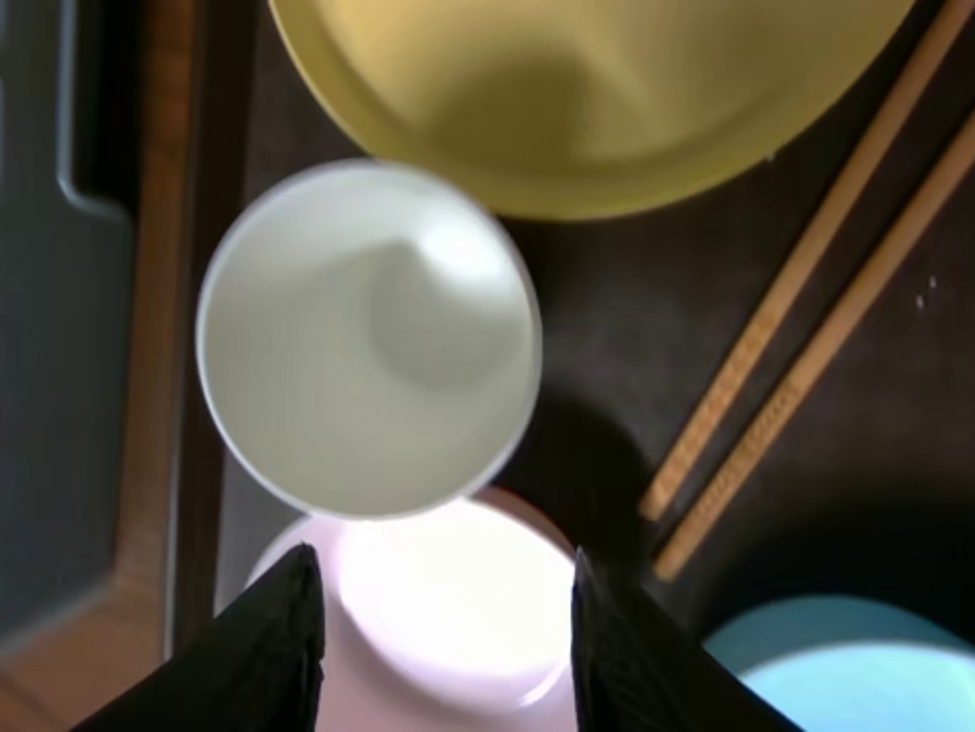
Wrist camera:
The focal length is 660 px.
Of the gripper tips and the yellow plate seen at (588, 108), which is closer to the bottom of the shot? The gripper tips
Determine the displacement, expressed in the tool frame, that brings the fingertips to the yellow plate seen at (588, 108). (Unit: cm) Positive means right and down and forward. +4.4, -5.8, +14.1
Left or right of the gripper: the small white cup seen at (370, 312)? left
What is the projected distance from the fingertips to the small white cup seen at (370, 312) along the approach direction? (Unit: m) 0.130
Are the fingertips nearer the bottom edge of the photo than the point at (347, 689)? No
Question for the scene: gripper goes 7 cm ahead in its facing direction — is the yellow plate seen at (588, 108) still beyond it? Yes
